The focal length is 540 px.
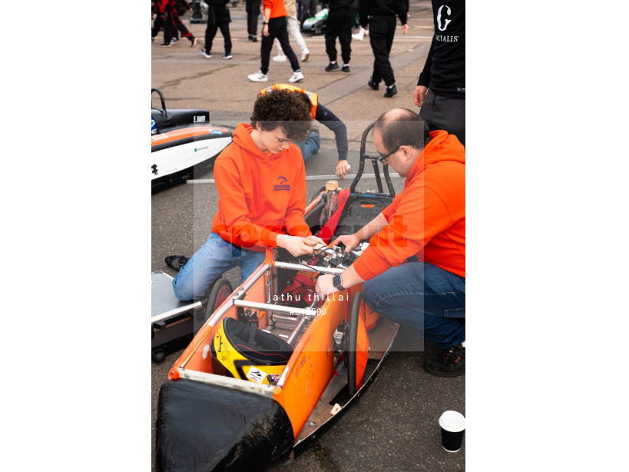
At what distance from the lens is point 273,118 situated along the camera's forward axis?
11.0 feet

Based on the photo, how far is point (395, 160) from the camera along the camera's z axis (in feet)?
10.3

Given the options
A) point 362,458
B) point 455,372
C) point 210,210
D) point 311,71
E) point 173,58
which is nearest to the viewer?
point 362,458

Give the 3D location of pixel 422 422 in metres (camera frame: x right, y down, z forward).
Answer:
(0.60, 1.05, 3.05)

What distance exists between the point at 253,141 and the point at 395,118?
1.02 metres

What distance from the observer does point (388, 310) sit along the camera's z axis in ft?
11.0

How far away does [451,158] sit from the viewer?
3.03 m

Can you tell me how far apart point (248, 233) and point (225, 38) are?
10.0 m

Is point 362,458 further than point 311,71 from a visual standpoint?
No

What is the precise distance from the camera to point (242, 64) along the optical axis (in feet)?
39.5

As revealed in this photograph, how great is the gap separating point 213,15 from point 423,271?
10.2m

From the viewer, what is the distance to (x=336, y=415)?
2939 mm

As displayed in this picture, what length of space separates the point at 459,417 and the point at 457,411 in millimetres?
373

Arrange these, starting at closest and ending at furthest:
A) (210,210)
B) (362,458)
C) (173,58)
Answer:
1. (362,458)
2. (210,210)
3. (173,58)

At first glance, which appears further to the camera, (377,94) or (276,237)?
(377,94)

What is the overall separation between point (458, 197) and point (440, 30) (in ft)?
6.47

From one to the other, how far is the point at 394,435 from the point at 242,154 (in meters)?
1.98

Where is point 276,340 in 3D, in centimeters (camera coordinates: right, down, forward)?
(-20, 54, 283)

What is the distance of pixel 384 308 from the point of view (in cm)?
335

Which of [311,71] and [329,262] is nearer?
[329,262]

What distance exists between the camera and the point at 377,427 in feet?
9.84

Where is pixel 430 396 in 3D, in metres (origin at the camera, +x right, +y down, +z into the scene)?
(0.69, 0.96, 3.24)

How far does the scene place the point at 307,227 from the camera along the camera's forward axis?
149 inches
